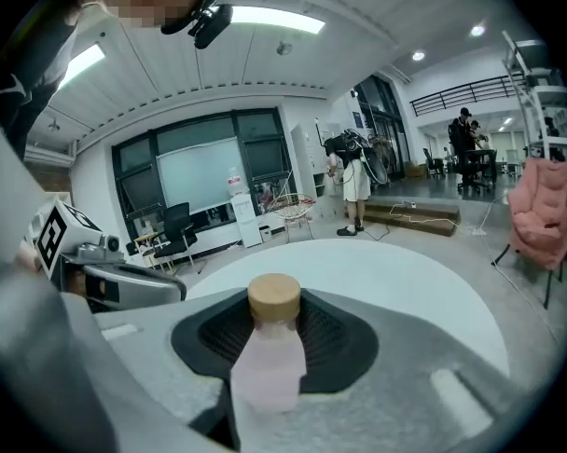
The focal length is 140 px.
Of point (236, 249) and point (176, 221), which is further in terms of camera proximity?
point (236, 249)

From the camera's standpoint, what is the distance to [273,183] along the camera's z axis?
2.822 metres

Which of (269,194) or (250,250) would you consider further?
(269,194)

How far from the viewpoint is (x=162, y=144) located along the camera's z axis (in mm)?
1990

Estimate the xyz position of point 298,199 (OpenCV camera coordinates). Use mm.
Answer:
(310, -533, 2788)

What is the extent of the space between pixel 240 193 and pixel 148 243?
2157 mm

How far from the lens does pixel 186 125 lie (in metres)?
2.058

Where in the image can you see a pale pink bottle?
(267,362)

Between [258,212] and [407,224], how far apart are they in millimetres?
2495

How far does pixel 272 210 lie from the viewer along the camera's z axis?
2.764 m

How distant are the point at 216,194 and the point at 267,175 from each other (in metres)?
1.068

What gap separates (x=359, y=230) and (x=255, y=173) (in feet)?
7.011

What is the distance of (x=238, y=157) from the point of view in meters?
2.517

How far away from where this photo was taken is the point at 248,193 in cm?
223.7

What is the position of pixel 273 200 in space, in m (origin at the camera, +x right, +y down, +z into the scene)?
(-0.201, -0.529, 2.862)

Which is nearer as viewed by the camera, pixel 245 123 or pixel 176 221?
pixel 176 221

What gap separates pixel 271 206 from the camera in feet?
9.257

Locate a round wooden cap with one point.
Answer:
(274, 296)

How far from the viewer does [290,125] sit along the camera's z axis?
7.761ft
